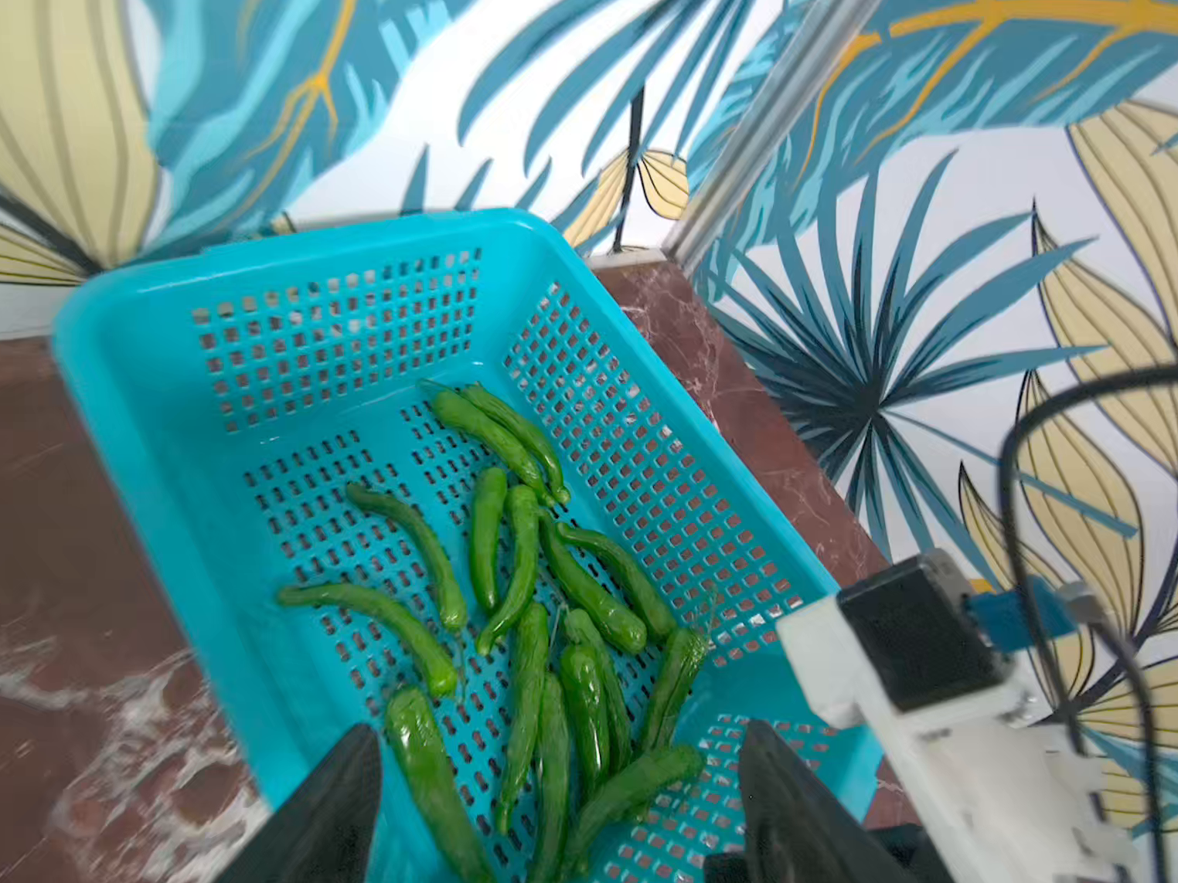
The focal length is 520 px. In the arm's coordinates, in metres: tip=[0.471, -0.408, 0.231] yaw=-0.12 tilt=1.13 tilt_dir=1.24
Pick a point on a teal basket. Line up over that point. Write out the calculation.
Teal basket: at (137, 305)
Spot straight below the gripper: (381, 801)
Error right in the image ≈ -0.144 m
Error up in the image ≈ 0.156 m
Image right, in the arm's axes = (cos(yaw), sin(yaw)) = (cos(-0.12), sin(-0.12)) = (0.993, -0.120)
Image up, in the arm's axes = (-sin(yaw), cos(yaw)) = (0.120, 0.993)
Move = error right × image right + error up × image up = -0.144 × (0.993, -0.120) + 0.156 × (0.120, 0.993) = (-0.124, 0.172) m
Target = tip + move = (0.471, -0.408) + (-0.124, 0.172) = (0.347, -0.236) m
Distance to move = √((-0.124)² + 0.172²) = 0.212 m
Lined up before the move (within 0.02 m)? 0.212 ≥ 0.02, so no
